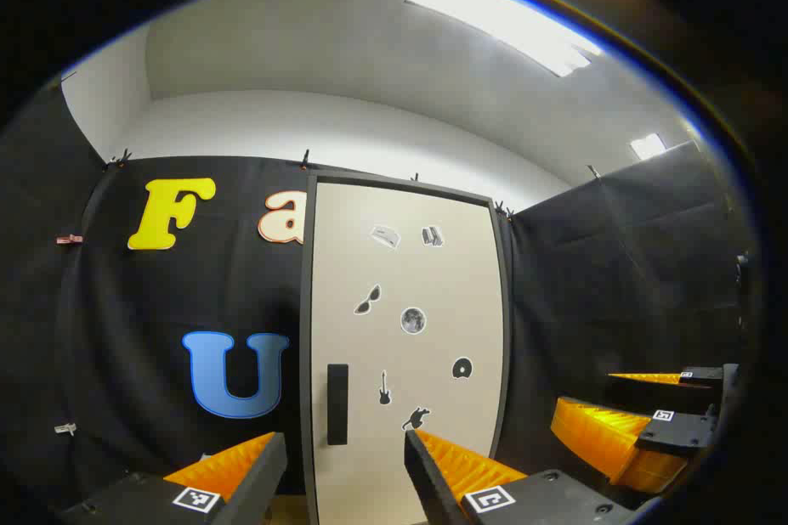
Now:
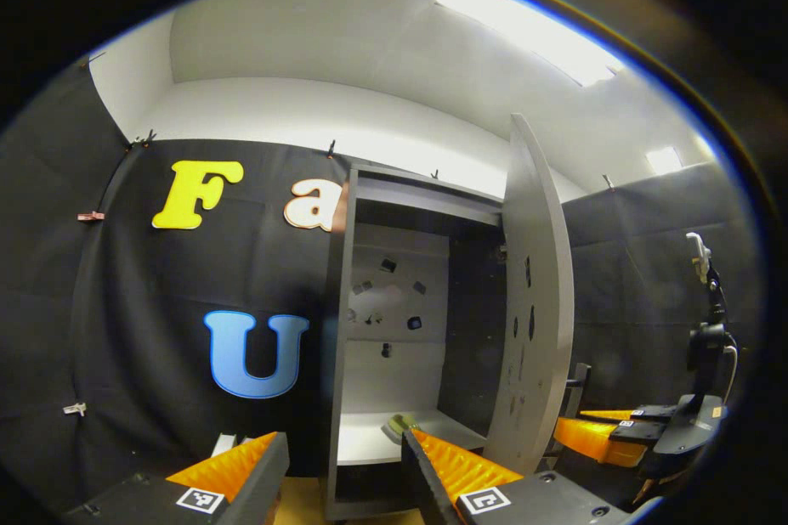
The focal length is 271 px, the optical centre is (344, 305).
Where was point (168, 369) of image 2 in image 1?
[150, 390]
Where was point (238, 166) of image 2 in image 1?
[210, 182]
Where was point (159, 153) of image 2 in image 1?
[133, 173]
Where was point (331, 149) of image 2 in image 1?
[305, 159]
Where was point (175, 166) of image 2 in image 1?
[149, 185]
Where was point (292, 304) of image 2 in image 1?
[271, 322]
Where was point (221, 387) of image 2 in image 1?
[204, 408]
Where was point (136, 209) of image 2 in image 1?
[112, 231]
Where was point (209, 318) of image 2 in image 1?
[188, 339]
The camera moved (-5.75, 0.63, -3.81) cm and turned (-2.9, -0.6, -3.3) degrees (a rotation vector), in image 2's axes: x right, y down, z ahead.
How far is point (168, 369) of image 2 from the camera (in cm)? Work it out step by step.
In image 1: (150, 390)
Lens distortion: too large to triangulate
Depth ≈ 72.6 cm
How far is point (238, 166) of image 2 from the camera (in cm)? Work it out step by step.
In image 1: (210, 182)
Lens distortion: too large to triangulate
Depth ≈ 83.8 cm
